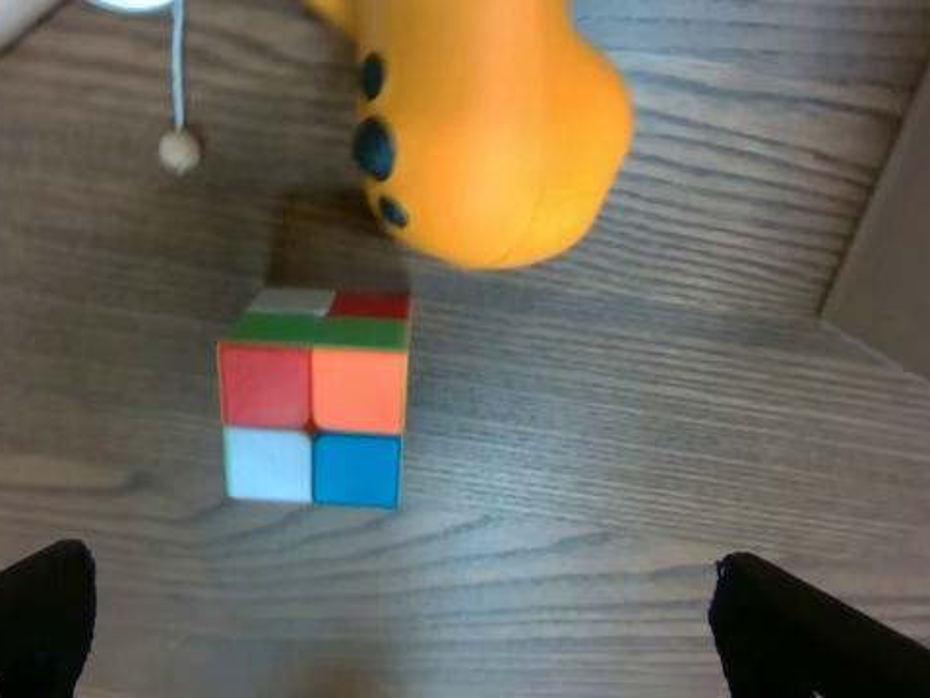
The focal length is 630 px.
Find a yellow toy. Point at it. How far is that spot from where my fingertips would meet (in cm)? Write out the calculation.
Where the fingertips would meet: at (403, 574), depth ≈ 9.5 cm
Yellow toy: at (495, 99), depth ≈ 12.6 cm
Ahead = object depth - fingertip depth = 12.6 - 9.5 = 3.1 cm
Right of the fingertips ≈ 1.8 cm
Down from the fingertips ≈ -8.4 cm
Distance = √(ahead² + right² + down²) = √(3.1² + 1.8² + (-8.4)²) = 9.1 cm
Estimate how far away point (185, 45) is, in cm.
18.2
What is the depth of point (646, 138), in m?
0.187
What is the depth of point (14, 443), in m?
0.234
